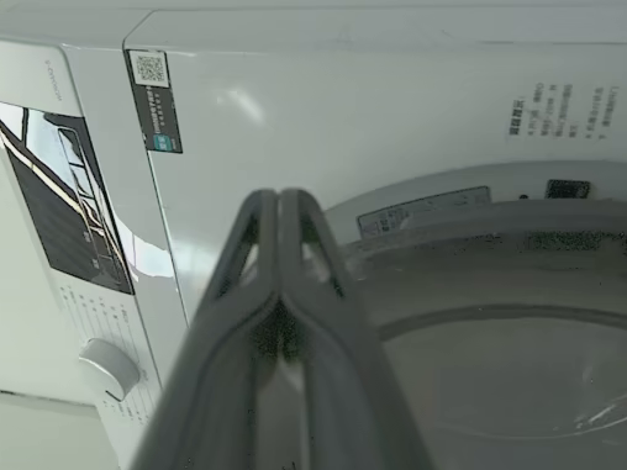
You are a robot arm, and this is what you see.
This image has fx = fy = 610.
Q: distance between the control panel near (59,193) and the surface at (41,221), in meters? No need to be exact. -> ~0.04 meters
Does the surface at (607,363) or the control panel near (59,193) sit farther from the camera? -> The farther one is the surface at (607,363).
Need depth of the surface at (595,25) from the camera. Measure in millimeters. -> The depth is 290 millimeters.
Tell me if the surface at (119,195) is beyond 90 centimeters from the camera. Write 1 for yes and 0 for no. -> 0
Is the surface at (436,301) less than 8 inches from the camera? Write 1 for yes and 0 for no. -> 0
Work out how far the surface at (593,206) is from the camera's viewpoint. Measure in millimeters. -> About 282 millimeters from the camera.
